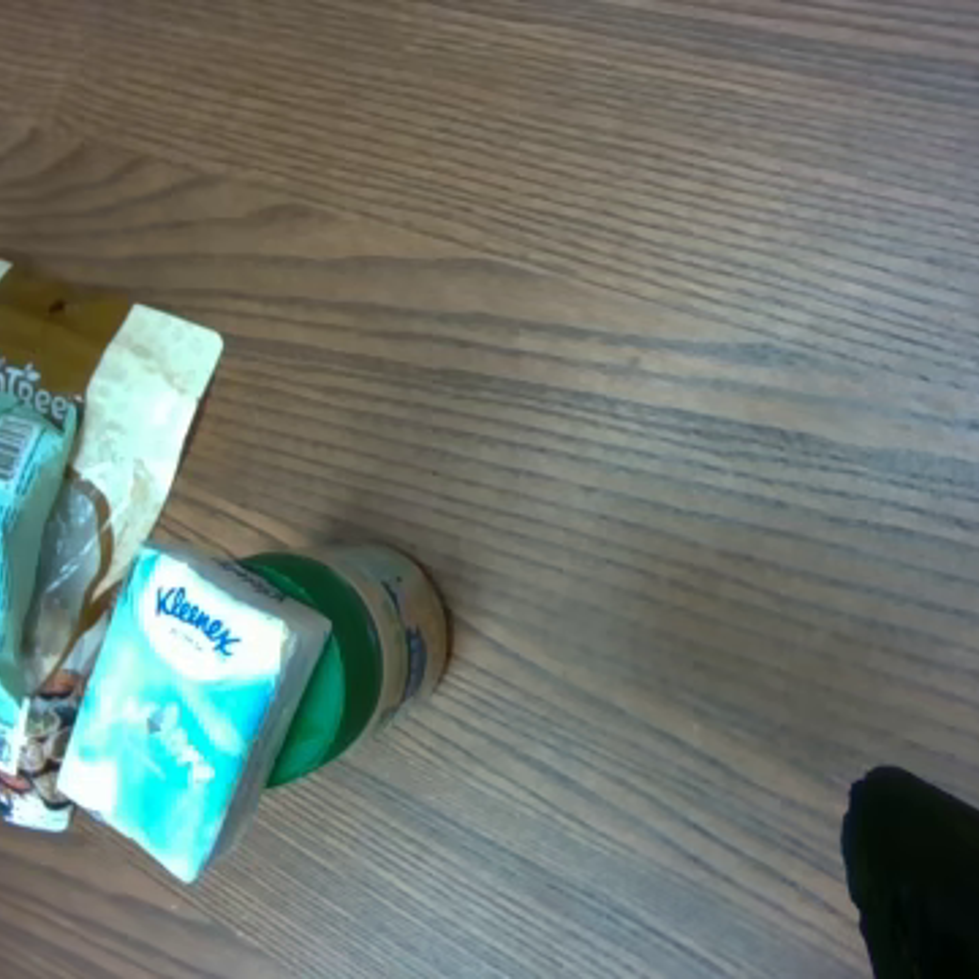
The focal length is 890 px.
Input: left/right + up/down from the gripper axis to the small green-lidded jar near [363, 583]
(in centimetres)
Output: 2.0 cm left; 7.0 cm down
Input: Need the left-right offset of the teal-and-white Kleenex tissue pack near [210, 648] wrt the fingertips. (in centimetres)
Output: 5.4 cm left
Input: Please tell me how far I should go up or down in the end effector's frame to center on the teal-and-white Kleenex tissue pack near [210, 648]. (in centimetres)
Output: 5.8 cm down
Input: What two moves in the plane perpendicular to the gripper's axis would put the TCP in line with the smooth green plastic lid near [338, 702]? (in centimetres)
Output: 2.4 cm left; 8.3 cm down
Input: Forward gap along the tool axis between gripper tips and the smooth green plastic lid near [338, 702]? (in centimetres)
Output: about 12.2 cm
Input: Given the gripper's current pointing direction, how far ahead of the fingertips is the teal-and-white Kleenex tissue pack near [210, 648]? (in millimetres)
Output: about 113 mm
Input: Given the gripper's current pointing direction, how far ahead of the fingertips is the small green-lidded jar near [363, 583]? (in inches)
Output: about 6.4 in
